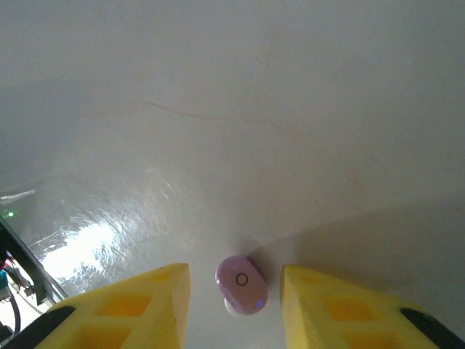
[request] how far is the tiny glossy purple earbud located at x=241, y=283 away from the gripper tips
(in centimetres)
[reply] ~0.7 centimetres
